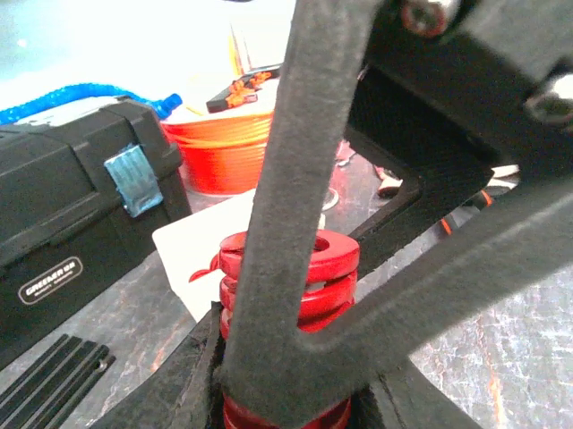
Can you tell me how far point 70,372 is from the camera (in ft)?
0.968

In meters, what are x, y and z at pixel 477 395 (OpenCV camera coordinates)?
(0.116, 0.113, 0.239)

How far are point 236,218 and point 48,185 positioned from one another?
0.183 m

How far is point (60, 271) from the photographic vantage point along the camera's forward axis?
1.155ft

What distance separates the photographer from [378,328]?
0.184 ft

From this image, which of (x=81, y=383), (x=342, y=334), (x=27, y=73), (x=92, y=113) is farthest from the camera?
(x=27, y=73)

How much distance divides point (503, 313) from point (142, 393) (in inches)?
11.89

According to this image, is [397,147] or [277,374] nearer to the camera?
[277,374]

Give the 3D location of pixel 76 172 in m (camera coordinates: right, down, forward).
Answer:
(-0.227, -0.054, 0.346)

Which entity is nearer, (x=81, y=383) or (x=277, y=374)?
(x=277, y=374)

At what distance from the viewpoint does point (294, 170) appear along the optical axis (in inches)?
1.99

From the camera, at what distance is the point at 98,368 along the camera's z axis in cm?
30.6

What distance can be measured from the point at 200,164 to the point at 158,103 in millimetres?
106

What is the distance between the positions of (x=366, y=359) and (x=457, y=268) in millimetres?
20

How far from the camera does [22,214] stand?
1.027ft

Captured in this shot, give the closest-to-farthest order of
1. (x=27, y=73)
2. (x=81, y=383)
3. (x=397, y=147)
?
(x=397, y=147) → (x=81, y=383) → (x=27, y=73)

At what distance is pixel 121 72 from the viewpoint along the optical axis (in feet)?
1.870

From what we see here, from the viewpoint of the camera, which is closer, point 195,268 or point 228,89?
point 195,268

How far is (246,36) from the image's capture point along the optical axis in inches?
29.09

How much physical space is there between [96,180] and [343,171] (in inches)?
13.44

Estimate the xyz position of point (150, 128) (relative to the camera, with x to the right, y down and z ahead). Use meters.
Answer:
(-0.176, -0.113, 0.403)

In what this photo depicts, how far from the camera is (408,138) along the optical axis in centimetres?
9.6
